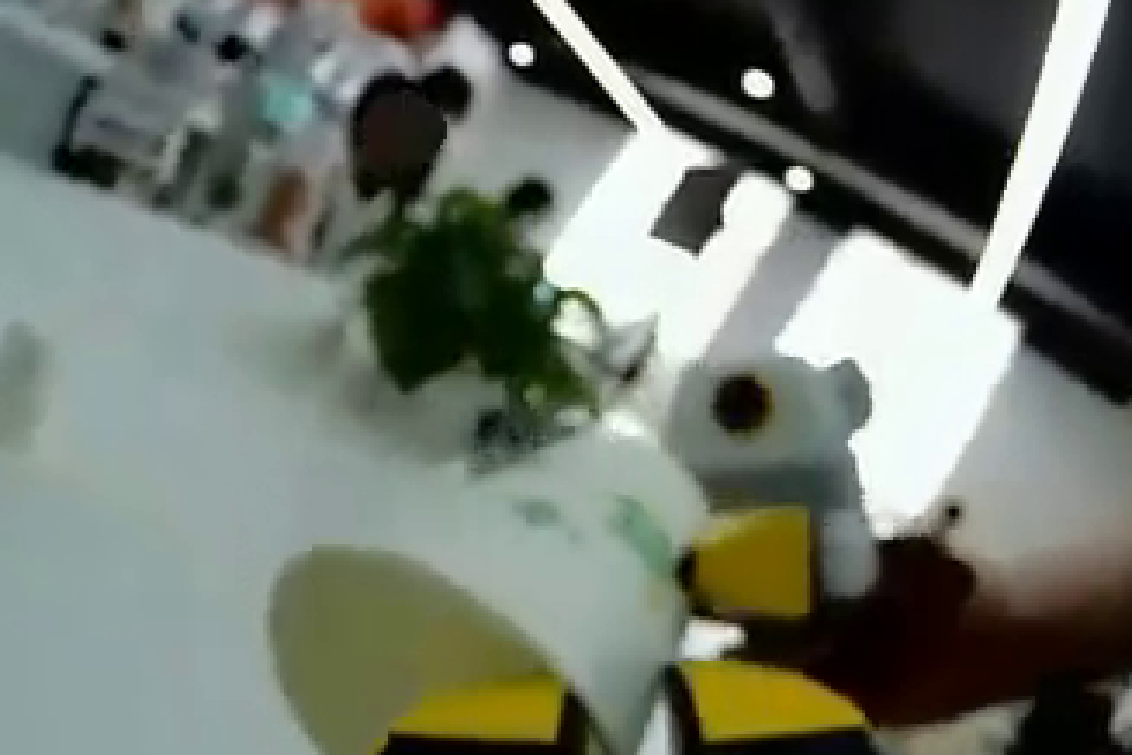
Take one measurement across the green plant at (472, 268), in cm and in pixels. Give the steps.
Actual size: about 26.4 cm
Opposite edges: (455, 191), (500, 387)
Size in pixels = sqrt((500 - 455)^2 + (387 - 191)^2) = 201 px
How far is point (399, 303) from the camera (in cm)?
88.9
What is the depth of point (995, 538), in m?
4.86
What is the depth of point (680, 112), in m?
5.68
